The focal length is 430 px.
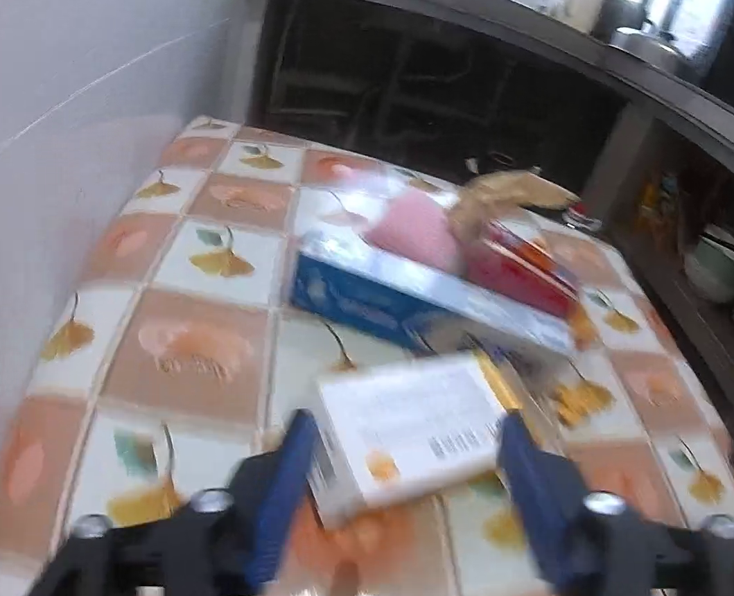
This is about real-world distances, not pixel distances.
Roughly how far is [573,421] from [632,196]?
0.92 m

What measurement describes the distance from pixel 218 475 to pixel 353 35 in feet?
4.45

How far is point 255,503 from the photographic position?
74 millimetres

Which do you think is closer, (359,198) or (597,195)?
(359,198)

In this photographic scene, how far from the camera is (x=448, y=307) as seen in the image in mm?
263

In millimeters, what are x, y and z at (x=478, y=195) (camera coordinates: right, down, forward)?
(91, -85, 337)

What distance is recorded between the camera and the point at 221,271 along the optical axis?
30.1 cm

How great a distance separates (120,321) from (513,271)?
262 millimetres

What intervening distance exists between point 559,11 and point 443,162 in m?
0.75

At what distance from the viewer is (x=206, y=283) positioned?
28.7cm

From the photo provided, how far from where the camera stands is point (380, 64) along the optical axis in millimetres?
1207

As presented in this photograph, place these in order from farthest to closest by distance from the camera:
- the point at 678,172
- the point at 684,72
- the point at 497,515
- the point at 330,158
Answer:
1. the point at 678,172
2. the point at 684,72
3. the point at 330,158
4. the point at 497,515

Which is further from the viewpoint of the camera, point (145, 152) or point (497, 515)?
point (145, 152)

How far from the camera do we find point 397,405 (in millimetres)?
211

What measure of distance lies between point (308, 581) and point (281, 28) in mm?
1382

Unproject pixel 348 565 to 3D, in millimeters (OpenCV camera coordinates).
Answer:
(-11, 124, 171)

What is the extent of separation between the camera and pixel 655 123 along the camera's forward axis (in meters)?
0.79

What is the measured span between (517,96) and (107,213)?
1.28 metres

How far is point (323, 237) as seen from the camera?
0.29 m

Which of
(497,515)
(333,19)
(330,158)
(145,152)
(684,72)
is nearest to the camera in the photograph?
(497,515)

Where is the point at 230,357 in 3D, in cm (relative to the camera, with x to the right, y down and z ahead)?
(-8.2, 3.5, 24.5)

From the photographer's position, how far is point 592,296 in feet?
1.32

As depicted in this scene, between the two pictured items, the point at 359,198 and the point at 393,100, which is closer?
the point at 359,198
